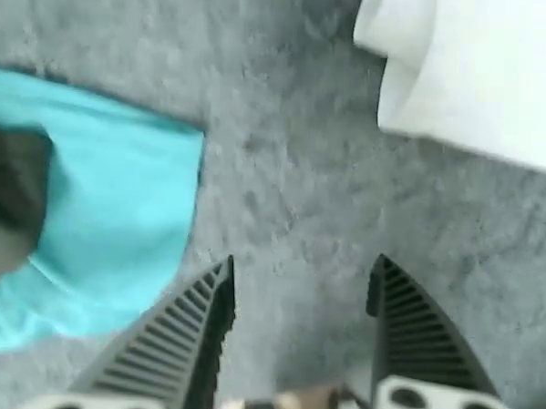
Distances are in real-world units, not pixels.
**How far from the point at (312, 315) is the point at (451, 276)? Answer in a sentence.**
That's roughly 7.9 cm.

**farther from camera: the point at (312, 315) or the point at (46, 289)? Answer in a sentence.**
The point at (312, 315) is the farther one.

**Along the viewing direction, how far away is the point at (273, 286)? Tell me briefly.**
22.2 cm or so.

**Which would the camera see as farther away: the point at (13, 223) or the point at (451, 276)? Answer in a sentence.**
The point at (451, 276) is further.

**I want to know how far the point at (209, 298) is from the point at (13, 223). Answer in a sentence.**
That's roughly 10.8 cm.

**Measure how far the point at (498, 295) and the point at (273, 286) are from each other. Tell me briefly.**
Best guess: 12.5 cm.

